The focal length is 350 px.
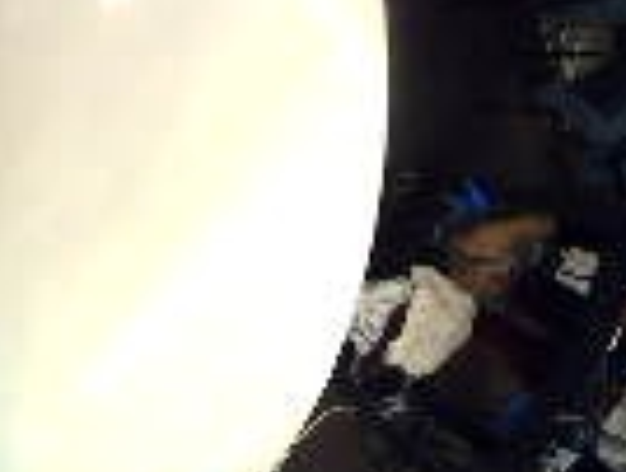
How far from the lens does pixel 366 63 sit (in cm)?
16.0

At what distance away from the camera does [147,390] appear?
0.544 ft

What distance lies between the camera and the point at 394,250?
1.233 m

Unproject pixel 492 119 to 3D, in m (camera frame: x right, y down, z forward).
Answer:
(0.858, -0.488, 1.502)

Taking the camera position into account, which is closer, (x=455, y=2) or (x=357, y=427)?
(x=455, y=2)

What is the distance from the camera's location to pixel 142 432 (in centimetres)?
17.6

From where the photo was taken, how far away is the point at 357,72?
0.522ft

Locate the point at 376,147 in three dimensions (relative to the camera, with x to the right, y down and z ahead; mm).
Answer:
(34, -45, 182)

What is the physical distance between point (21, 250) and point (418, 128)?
4.226 feet

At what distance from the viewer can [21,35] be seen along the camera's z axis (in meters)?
0.080

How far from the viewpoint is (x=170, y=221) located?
0.138 m

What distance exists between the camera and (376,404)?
1264 mm

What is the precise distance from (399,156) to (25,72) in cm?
122.5

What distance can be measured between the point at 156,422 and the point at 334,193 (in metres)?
0.157

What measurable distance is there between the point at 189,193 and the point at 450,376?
72.65 inches

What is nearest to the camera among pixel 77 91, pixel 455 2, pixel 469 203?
pixel 77 91

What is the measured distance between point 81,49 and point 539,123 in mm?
2280

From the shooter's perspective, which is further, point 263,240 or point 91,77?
point 263,240

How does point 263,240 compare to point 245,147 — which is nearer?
point 245,147

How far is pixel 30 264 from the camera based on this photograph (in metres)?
0.114

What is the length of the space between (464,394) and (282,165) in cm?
182.7

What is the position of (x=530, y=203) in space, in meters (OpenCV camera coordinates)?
(0.616, -0.055, 0.930)

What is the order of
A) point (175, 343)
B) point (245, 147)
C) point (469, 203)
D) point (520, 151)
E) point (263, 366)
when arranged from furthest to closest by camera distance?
point (520, 151) > point (469, 203) > point (263, 366) > point (175, 343) > point (245, 147)
